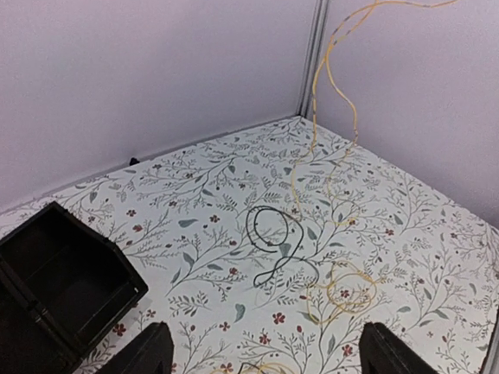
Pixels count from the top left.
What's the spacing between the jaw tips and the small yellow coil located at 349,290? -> roughly 33.6cm
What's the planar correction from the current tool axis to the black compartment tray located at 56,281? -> You'd move 28.7cm to the left and 16.4cm down.
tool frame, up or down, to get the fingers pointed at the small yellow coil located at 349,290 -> Go down.
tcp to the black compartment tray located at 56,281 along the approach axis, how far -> Close to 17.4cm.
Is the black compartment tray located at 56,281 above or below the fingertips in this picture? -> The black compartment tray located at 56,281 appears above the fingertips in the picture.
